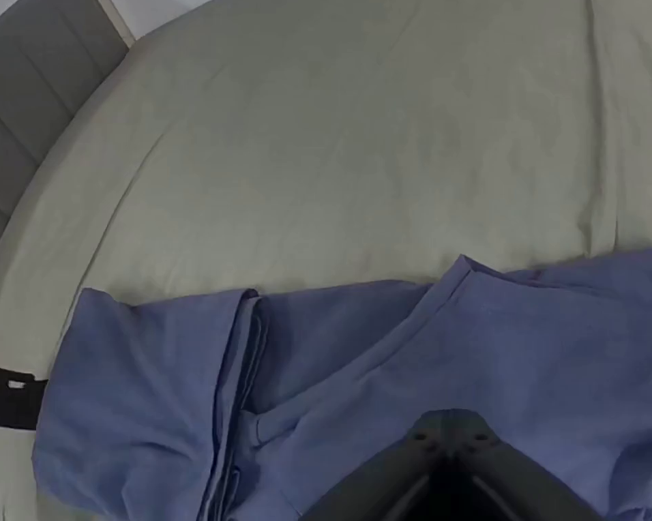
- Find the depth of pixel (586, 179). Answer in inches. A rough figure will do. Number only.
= 8
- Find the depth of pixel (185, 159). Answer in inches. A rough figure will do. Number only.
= 16
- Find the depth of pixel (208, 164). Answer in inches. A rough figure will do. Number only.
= 15
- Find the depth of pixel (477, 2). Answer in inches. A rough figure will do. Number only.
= 15
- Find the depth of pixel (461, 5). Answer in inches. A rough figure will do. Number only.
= 15
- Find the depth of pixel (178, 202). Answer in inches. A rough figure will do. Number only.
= 15
